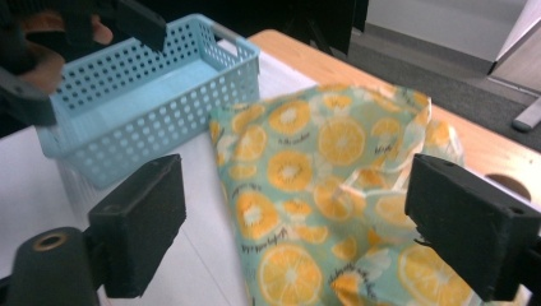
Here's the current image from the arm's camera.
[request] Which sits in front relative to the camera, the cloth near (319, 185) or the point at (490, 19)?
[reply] the cloth near (319, 185)
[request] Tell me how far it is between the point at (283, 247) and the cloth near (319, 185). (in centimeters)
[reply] 8.6 cm
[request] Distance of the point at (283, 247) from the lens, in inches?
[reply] 9.4 in
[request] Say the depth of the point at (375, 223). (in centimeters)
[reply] 21.1 cm
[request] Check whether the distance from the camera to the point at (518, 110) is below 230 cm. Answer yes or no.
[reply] yes
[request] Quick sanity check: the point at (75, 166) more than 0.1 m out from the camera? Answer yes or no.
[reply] yes
